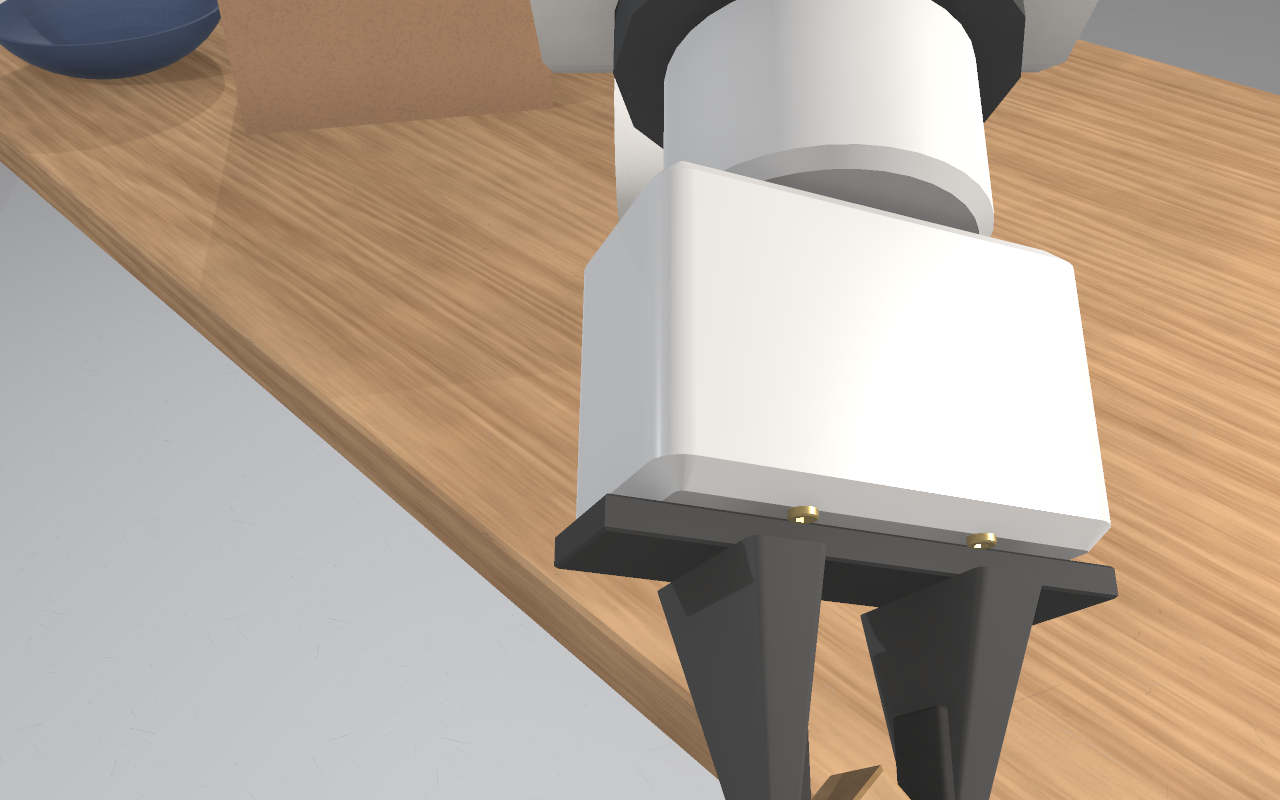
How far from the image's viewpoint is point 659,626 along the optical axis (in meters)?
0.443

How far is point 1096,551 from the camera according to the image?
0.471 metres

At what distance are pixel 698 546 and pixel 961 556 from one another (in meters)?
0.048

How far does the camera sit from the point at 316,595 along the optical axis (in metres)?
1.560

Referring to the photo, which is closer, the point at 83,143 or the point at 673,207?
the point at 673,207

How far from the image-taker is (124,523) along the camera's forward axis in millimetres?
1678

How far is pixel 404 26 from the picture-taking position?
783 mm

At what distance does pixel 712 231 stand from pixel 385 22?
25.00 inches

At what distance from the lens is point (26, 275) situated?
7.337 feet

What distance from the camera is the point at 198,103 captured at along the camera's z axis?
2.784ft

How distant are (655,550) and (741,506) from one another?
1.5cm

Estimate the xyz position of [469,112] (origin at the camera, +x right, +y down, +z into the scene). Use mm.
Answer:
(-113, -190, 823)

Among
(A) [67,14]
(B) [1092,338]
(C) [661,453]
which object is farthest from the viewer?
(A) [67,14]

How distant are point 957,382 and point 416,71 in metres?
0.654

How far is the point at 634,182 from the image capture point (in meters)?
0.511

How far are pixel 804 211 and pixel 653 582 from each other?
268mm

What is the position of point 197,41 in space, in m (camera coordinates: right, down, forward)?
(-0.314, -0.254, 0.883)

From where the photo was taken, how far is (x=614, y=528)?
0.189 m

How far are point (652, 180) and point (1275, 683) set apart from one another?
324 mm

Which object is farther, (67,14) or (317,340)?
(67,14)

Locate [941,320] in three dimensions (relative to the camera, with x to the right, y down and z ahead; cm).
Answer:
(5.2, -1.4, 21.6)

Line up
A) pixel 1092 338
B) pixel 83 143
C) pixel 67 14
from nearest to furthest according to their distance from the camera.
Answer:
pixel 1092 338, pixel 83 143, pixel 67 14

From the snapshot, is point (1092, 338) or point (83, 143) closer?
point (1092, 338)
